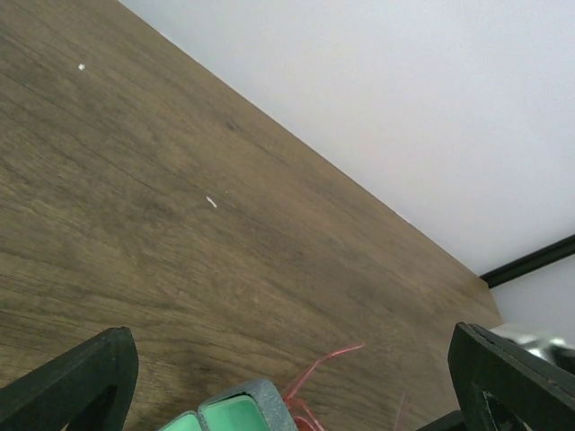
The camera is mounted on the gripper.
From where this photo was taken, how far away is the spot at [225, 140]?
0.443m
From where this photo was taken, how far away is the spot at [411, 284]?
0.577m
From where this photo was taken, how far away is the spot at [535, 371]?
0.065m
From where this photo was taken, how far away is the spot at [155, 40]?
0.458m
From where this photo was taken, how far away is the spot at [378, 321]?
0.455m
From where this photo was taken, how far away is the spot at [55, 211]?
0.252m
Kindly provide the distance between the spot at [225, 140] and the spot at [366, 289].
0.270m
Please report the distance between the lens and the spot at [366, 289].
0.477m
